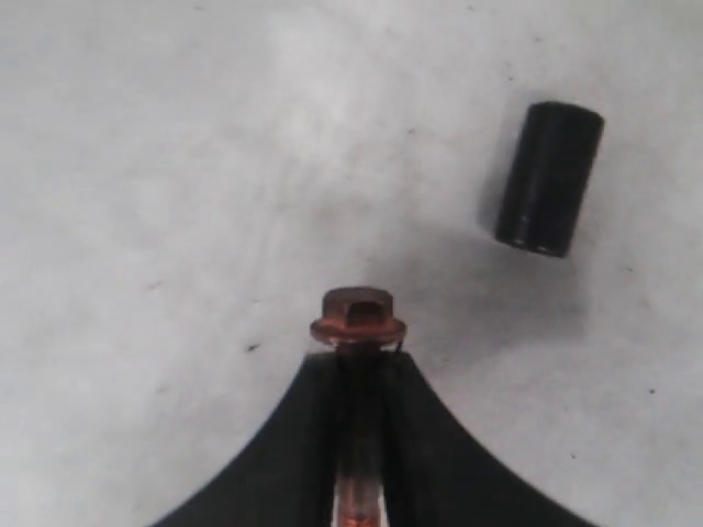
Input: Which of these is closer to the viewer: the sleeve at (546, 180) or pixel (311, 397)?
Output: pixel (311, 397)
Input: Pixel (613, 457) to the sleeve at (546, 180), how far, in millimetres? Roughly is fine. Leave out the unit.
Output: 73
Input: What's the distance from my viewpoint to pixel (88, 223), in millimetres? Roughly is fine. Leave out the unit.
Output: 132
Input: How far is pixel (601, 212) from me, looking through this camera, in millimetres? Roughly is fine. Leave out the unit.
Output: 133
Input: Pixel (215, 323) is less than 300mm from camera, true? Yes or no?
Output: yes
Input: What's the camera depth reading for pixel (613, 457), in millimetres? Roughly is fine. Leave out the unit.
Output: 138
Input: I'd like to know the distance between pixel (88, 223) and pixel (311, 397). I need it in millimetres. Roughly is fine. Leave out the unit.
Output: 75
Input: What's the range from the camera to pixel (564, 284), in millimetres? Roughly is fine. Leave out the unit.
Output: 135
